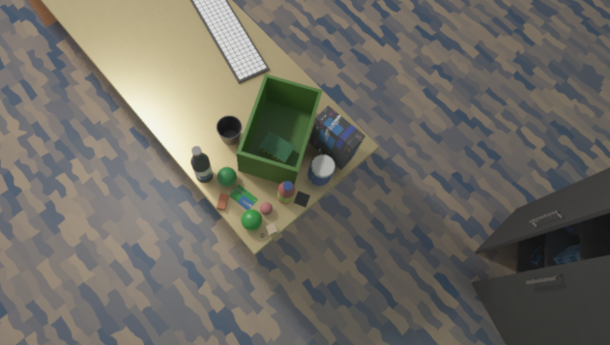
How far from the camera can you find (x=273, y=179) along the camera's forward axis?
1.500 metres

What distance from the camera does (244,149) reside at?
1428 millimetres

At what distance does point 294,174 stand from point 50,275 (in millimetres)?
1307

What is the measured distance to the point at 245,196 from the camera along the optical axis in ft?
4.908

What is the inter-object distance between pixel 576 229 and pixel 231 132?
1505 mm

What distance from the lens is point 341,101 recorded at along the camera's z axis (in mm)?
2373

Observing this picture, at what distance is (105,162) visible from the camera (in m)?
2.125

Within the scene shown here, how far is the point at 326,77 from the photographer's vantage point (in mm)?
2411

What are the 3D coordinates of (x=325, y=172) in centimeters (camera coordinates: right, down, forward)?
(6.4, -0.1, 144.9)

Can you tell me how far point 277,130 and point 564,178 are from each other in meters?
1.631

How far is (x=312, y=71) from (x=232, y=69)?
86.0 centimetres

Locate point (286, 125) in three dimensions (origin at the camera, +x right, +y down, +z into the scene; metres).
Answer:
(-0.068, -0.171, 1.595)

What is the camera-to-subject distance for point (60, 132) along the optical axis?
2147 mm

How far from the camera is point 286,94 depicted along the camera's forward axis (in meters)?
1.532

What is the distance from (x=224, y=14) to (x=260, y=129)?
507 millimetres

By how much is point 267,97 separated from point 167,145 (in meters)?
0.392

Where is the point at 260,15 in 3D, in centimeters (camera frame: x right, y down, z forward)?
(-25.5, -89.7, 249.7)

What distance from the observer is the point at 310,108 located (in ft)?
5.195
